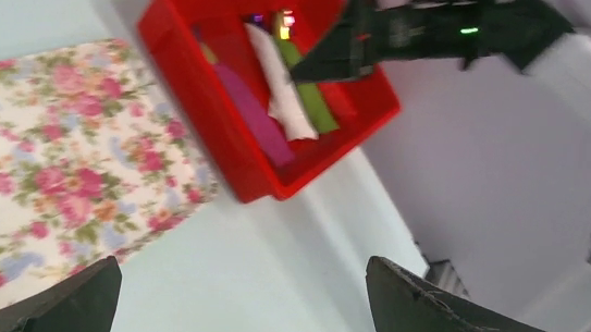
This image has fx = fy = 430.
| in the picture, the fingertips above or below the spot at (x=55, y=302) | above |
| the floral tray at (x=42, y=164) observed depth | 390 mm |
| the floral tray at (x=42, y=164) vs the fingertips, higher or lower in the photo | higher |
